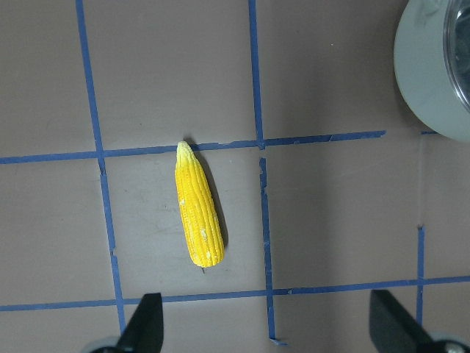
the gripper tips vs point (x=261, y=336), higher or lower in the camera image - Higher
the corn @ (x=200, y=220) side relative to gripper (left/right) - Left
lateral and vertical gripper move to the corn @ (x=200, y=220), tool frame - Left 6.7 cm, down 4.0 cm
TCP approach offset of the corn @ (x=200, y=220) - 33.3 cm
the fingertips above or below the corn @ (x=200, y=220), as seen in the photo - Below
